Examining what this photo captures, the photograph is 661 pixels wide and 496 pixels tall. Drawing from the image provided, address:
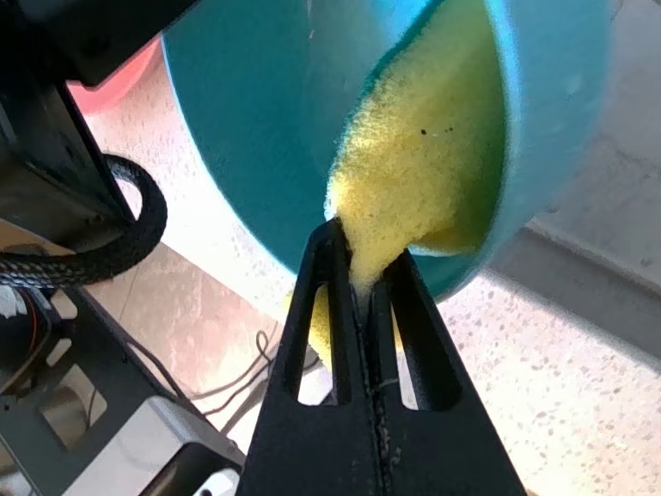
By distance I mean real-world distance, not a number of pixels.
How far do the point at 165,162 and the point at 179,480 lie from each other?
0.27 meters

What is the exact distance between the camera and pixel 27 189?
120 millimetres

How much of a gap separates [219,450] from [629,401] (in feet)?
1.06

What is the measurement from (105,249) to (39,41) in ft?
0.18

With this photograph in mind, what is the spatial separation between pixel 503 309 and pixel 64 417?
40.9cm

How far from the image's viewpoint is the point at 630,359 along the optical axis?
304mm

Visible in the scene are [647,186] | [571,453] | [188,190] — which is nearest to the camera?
[571,453]

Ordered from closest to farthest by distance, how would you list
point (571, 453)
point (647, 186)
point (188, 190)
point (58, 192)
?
point (58, 192) → point (571, 453) → point (188, 190) → point (647, 186)

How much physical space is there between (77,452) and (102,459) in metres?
0.03

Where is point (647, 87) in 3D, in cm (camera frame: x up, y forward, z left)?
(13.8, 49.0, -27.2)

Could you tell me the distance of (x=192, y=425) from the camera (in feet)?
1.56

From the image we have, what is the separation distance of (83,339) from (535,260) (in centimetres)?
42.8

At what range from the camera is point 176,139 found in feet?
1.40

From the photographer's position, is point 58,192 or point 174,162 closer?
point 58,192

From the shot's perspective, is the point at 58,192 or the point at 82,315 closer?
the point at 58,192

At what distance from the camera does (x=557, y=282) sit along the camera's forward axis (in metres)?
0.50

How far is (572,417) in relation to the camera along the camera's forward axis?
319mm

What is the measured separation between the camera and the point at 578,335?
1.034 ft

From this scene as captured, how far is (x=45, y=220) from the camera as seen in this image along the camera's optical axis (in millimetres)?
133

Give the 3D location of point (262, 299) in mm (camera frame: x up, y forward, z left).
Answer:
(-38, 405, 51)

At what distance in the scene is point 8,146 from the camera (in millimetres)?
112

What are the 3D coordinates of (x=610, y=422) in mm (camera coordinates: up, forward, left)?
(-97, 310, -155)

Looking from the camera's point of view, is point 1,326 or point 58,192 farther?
point 1,326
